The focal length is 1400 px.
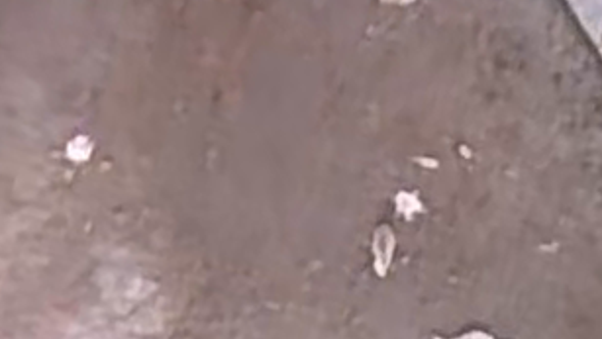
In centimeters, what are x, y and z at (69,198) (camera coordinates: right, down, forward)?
(-10.3, 1.3, 62.8)

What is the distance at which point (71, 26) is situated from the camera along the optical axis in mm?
663

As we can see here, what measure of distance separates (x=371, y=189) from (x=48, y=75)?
0.160 metres

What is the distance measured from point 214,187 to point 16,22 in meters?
0.128

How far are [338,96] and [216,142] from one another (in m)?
0.061

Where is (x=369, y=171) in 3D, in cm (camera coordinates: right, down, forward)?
(3.1, 0.1, 63.2)

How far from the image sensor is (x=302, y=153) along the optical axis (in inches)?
25.13

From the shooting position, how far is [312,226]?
24.52 inches

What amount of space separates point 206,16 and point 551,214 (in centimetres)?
18.8

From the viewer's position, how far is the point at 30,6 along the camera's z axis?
0.666m

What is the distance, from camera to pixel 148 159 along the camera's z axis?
2.091ft

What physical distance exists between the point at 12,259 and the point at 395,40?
0.673 ft

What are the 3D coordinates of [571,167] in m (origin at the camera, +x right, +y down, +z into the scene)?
(0.122, -0.001, 0.635)

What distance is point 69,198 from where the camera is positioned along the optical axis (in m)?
0.628

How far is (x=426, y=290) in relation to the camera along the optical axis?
0.611 meters

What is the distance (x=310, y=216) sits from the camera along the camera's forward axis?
2.051 ft

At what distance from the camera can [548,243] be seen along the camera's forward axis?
61.9 cm

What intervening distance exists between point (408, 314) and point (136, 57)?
17.8cm
